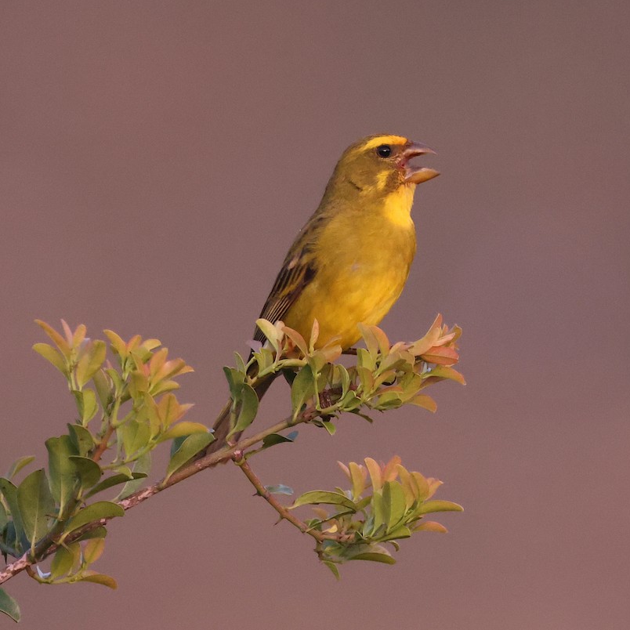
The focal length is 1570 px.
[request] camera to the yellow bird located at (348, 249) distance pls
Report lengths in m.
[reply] 0.494 m.
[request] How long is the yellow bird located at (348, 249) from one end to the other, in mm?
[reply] 120 mm.
